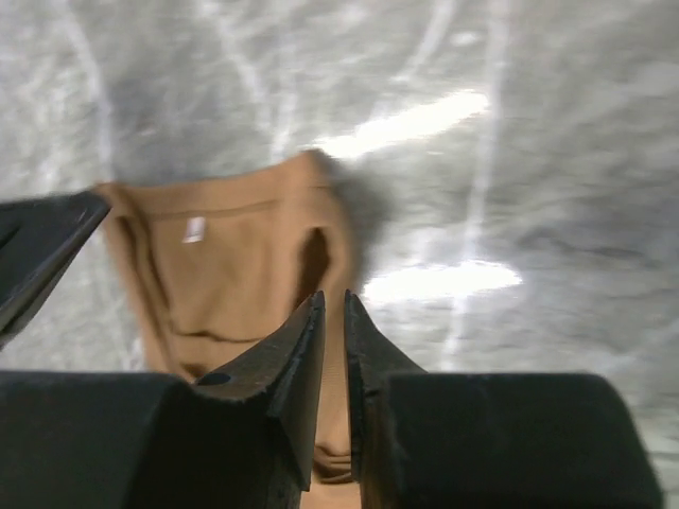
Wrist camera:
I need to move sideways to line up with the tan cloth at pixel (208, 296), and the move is 88 mm to the left.
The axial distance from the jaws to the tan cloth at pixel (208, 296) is 72 mm.
